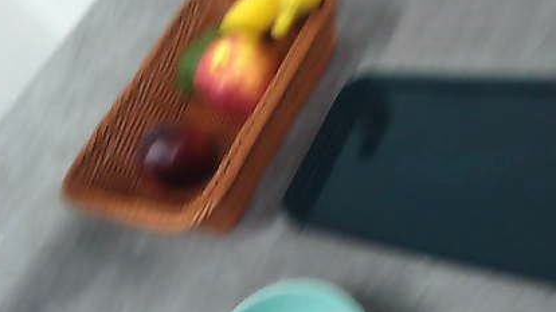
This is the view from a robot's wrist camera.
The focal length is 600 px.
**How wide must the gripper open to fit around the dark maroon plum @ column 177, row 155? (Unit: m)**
I'd say 0.069 m.

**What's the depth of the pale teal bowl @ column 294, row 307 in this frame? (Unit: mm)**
Maybe 388 mm.

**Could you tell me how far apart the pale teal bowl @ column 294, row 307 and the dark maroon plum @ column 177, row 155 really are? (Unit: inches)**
Somewhere around 7.9 in.

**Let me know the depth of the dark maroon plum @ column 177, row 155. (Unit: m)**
Estimated at 0.521 m.

